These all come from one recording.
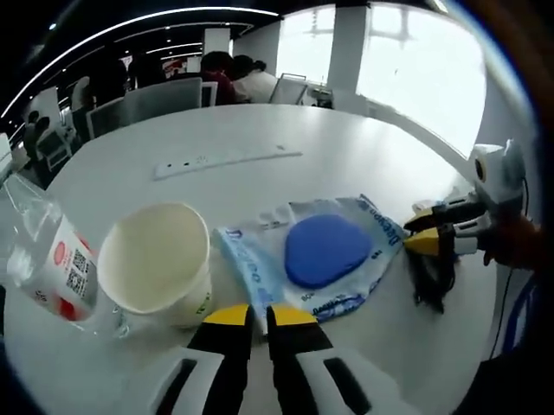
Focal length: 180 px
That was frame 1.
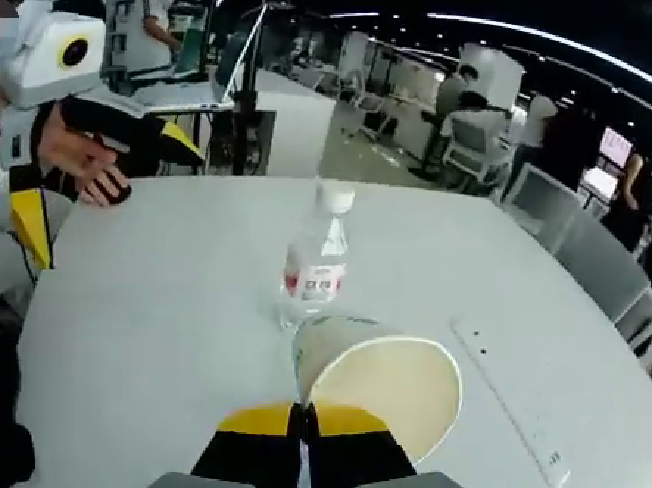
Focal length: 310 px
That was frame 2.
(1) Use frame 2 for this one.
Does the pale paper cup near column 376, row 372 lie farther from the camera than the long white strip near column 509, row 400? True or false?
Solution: false
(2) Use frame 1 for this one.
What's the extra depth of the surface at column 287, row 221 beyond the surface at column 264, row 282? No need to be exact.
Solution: Compared with the surface at column 264, row 282, the surface at column 287, row 221 is farther from the lens by 2 in.
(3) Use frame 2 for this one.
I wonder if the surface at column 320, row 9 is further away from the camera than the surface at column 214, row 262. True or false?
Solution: true
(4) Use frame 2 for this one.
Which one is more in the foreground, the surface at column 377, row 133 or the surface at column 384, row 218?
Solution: The surface at column 377, row 133 and the surface at column 384, row 218 differ in depth, and the closer of them is the surface at column 384, row 218.
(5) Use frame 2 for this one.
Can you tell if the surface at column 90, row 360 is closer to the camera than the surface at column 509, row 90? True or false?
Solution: true
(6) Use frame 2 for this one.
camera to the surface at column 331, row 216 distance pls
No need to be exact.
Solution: The distance from the camera to the surface at column 331, row 216 is 11 in.
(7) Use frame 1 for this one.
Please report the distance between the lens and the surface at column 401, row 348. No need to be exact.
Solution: The camera sees the surface at column 401, row 348 at a depth of 4 in.
